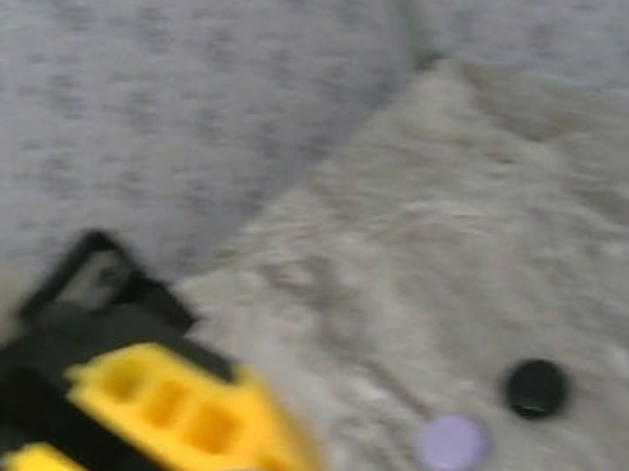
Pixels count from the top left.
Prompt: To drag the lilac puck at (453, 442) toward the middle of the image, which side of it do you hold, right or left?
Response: left

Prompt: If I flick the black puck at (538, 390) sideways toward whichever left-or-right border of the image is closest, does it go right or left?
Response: right

